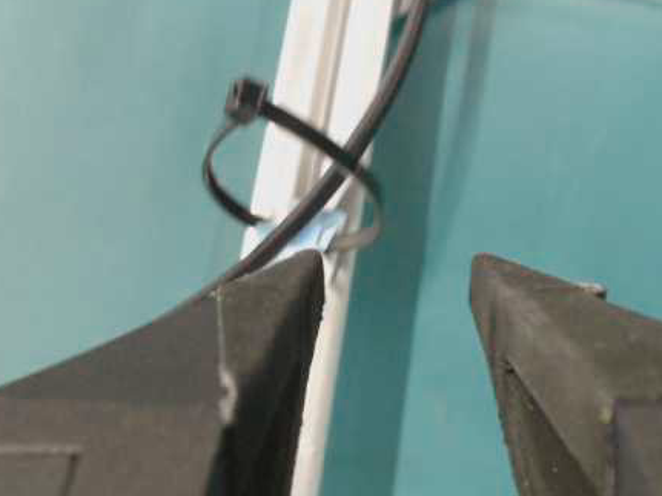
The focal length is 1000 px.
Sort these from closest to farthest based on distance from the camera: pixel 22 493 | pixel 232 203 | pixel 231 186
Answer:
1. pixel 22 493
2. pixel 232 203
3. pixel 231 186

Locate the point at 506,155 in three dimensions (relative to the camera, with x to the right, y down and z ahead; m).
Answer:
(0.053, -0.028, 0.303)

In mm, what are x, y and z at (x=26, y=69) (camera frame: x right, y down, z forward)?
(-92, -54, 305)

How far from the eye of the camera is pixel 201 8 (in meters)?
0.317

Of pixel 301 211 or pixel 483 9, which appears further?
pixel 483 9

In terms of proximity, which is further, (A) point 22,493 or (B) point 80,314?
(B) point 80,314

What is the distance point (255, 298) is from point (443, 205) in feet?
0.621

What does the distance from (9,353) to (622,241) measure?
0.581 ft

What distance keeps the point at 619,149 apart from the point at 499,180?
0.040m

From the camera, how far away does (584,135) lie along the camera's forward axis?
0.307 m

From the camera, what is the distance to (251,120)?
16.3cm

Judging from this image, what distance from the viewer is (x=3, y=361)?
27.1 cm

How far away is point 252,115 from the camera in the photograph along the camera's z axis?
0.163 metres

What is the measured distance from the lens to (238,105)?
0.531 feet

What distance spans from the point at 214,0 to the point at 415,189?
9.0 centimetres

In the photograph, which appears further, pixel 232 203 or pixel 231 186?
pixel 231 186

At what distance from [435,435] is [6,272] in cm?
12.6

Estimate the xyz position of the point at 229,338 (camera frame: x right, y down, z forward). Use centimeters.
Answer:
(-1.0, 0.9, 9.7)

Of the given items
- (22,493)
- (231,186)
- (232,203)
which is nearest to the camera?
(22,493)

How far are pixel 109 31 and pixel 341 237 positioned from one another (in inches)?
4.37

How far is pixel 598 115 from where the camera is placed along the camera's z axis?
0.310m

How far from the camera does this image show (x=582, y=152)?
30.5 cm

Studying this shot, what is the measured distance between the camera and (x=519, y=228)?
0.294m
